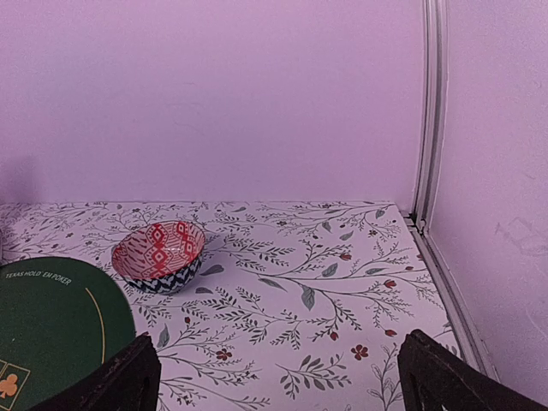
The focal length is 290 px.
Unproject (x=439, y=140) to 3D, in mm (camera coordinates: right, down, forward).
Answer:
(266, -102, 415)

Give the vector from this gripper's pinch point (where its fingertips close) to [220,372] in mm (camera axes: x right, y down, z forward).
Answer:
(-50, 98, 134)

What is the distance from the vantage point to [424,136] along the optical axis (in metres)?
0.433

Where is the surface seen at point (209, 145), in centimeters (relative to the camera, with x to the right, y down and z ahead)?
(-11.7, -10.3, 50.2)

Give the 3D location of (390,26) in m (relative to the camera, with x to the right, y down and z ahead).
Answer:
(0.178, -0.275, 0.373)

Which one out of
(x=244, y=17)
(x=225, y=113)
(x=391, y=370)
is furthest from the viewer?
(x=225, y=113)

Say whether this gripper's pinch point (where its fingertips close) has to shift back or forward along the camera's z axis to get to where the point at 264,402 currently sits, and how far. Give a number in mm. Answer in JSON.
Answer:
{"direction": "forward", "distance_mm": 108}

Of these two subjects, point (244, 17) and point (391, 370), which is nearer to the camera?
point (391, 370)

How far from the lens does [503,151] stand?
248 mm

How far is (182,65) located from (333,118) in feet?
0.884

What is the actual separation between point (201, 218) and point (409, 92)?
1.334 feet

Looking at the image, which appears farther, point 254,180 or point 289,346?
point 254,180

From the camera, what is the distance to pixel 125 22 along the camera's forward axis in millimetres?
411

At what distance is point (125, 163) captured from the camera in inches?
21.17

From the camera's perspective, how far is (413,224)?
0.464 meters

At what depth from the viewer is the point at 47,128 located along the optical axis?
0.521 metres

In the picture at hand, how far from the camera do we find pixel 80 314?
11.14 inches

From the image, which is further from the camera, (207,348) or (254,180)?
(254,180)

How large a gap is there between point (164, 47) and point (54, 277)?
415mm

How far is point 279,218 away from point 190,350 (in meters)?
0.268

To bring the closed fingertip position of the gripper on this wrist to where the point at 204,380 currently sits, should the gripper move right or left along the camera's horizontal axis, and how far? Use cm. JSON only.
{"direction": "left", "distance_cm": 6.4}

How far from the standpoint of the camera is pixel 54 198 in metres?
0.606

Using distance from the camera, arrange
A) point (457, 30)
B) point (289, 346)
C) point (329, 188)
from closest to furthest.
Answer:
point (289, 346) < point (457, 30) < point (329, 188)

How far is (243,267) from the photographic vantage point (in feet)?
1.197

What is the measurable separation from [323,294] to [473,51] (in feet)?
1.172

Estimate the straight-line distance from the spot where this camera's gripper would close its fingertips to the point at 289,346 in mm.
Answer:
179

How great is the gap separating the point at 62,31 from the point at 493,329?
0.852 m
